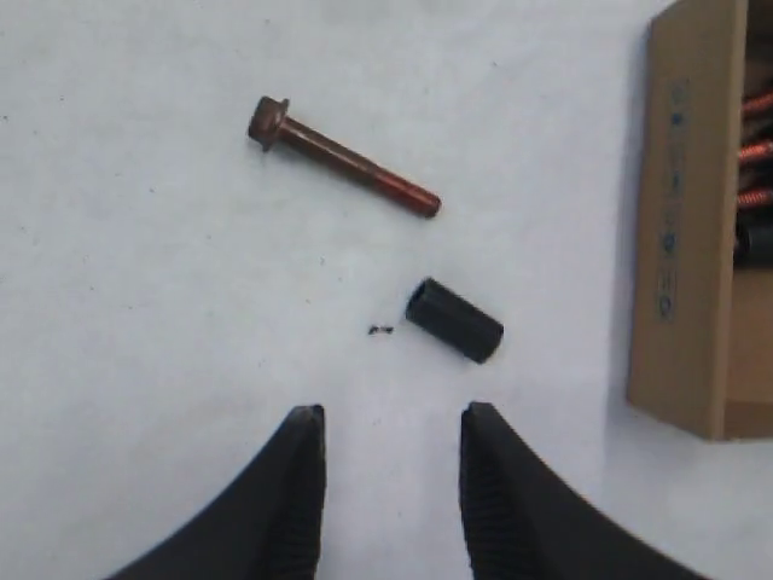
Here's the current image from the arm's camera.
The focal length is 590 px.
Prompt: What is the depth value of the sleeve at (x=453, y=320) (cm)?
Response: 21.7 centimeters

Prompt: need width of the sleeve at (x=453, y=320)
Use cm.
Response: 1.8 centimeters

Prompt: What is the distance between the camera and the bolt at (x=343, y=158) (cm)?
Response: 21.2 centimeters

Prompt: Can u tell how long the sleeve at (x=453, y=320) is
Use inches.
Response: 1.5 inches

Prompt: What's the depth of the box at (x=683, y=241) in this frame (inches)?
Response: 8.2 inches

